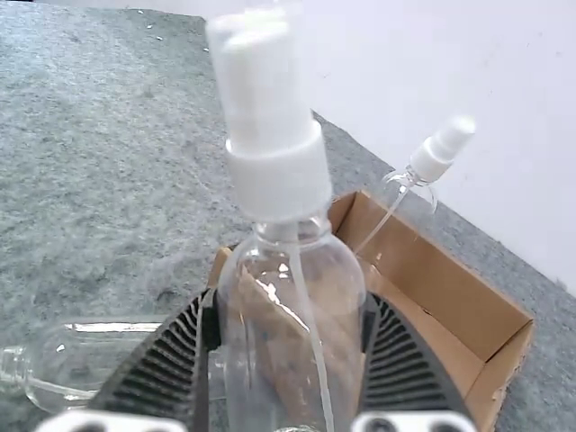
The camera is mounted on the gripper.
| deeper of pixel (146, 175) and pixel (175, 349) | pixel (146, 175) |
| pixel (140, 56) depth | 500 millimeters |
| pixel (52, 330) z distance from camera | 210 millimeters |
